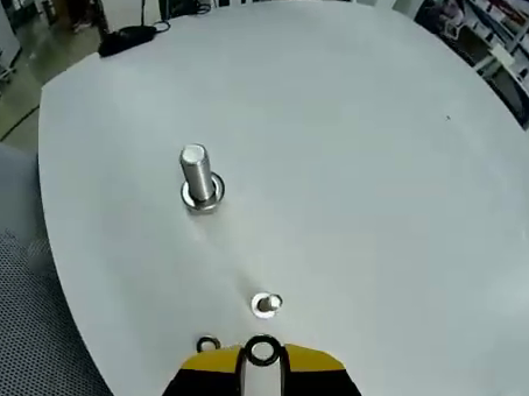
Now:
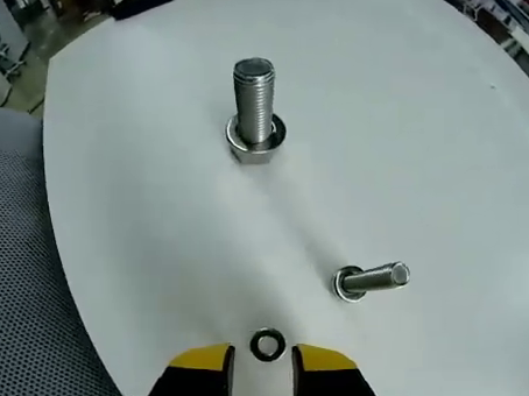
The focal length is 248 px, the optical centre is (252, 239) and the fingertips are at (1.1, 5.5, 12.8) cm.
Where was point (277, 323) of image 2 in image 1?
[221, 333]
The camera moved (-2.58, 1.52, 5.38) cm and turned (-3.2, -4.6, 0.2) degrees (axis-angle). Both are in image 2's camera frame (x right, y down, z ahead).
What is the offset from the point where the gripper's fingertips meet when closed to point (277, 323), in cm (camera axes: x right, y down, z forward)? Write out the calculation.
Match in image 1: (221, 333)
Lens distortion: too large to triangulate
Depth by eye ≈ 13.2 cm
Right of the camera ≈ 1.4 cm
Down from the camera ≈ 4.7 cm
From the fingertips = (right, down, depth) - fingertips = (1.4, 4.7, 13.2) - (1.1, 5.5, 12.8) = (0.3, -0.8, 0.4) cm
If I closed now, would that point be between the fingertips? yes
